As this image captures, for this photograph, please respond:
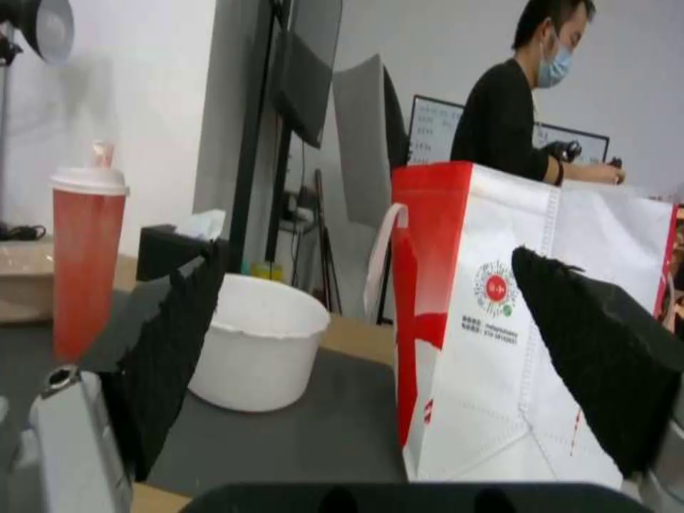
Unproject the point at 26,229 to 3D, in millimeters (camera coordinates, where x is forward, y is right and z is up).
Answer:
(860, -799, 49)

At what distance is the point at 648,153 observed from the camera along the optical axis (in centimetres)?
294.3

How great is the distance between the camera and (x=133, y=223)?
3.153 feet

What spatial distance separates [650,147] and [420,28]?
6.959 feet

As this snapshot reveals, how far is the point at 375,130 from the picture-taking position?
1797 millimetres

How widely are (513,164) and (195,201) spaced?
981 millimetres

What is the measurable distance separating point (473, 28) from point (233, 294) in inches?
123.66

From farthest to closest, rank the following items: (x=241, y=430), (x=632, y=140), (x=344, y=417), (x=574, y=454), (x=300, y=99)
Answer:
(x=632, y=140), (x=300, y=99), (x=344, y=417), (x=241, y=430), (x=574, y=454)

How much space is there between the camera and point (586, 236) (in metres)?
0.339

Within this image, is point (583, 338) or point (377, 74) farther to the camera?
point (377, 74)

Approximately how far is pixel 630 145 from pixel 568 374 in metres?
3.819

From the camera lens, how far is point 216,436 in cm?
41.1

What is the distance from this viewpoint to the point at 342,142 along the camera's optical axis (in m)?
2.120

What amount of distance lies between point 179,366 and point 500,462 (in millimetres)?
358

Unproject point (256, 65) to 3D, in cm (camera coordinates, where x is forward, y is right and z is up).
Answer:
(102.9, -26.0, 42.8)

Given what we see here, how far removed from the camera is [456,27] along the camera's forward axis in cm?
300.4

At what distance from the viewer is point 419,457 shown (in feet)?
1.215

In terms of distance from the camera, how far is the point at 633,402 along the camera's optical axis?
0.252 ft

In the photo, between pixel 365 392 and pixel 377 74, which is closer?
pixel 365 392

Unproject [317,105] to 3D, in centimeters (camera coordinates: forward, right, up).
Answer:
(139.6, -10.3, 45.6)

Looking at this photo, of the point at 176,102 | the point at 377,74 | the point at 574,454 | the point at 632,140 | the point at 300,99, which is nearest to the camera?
the point at 574,454

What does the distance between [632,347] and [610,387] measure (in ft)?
0.034

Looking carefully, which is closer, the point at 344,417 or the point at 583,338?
the point at 583,338
